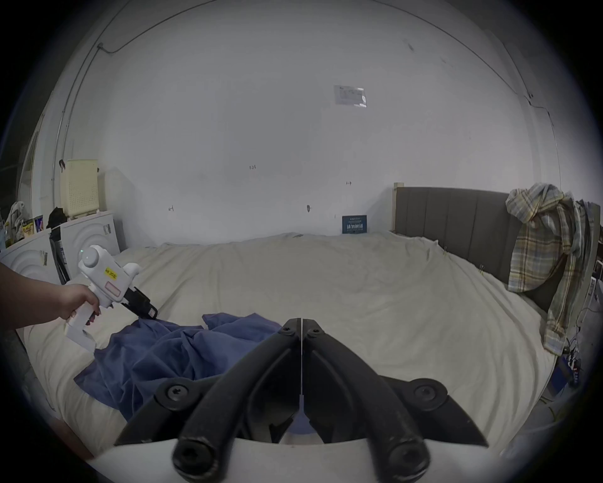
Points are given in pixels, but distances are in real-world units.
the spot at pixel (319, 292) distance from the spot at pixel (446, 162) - 60.9 in
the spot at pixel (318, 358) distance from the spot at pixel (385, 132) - 54.2 in
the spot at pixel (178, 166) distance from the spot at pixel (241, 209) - 22.7 in
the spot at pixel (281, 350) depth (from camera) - 2.9 in
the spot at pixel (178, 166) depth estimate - 38.2 in
